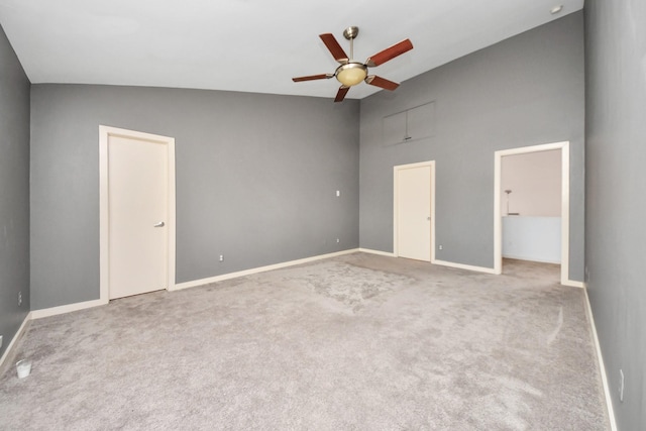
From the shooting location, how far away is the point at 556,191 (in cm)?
696

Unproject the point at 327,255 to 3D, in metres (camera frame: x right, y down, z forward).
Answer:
(0.10, 0.87, 5.89)

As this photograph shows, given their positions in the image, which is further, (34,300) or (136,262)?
(136,262)

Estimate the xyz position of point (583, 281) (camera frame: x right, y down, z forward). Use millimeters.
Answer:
(3444, 866, 3613)

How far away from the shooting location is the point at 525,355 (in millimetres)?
2076

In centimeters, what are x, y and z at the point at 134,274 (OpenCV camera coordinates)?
(-245, 76, 356)

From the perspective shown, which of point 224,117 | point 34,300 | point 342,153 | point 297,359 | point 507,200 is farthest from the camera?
point 507,200

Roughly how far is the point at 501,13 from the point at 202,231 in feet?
16.4

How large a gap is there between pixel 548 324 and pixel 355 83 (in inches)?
124

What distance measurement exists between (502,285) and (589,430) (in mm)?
2699

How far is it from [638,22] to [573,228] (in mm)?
3585

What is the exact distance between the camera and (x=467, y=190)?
188 inches

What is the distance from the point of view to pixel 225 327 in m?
2.61

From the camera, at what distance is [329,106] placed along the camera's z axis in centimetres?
585

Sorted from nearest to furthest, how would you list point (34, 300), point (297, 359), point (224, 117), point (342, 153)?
point (297, 359) < point (34, 300) < point (224, 117) < point (342, 153)

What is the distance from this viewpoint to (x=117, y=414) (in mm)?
1539

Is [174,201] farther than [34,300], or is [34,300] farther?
[174,201]

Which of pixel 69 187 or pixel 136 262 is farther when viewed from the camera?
pixel 136 262

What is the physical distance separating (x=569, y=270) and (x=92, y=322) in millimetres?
5809

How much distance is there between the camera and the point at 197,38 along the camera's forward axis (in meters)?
2.73

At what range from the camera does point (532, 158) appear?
23.5 feet

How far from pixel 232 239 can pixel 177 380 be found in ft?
8.92

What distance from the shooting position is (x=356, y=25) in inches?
124
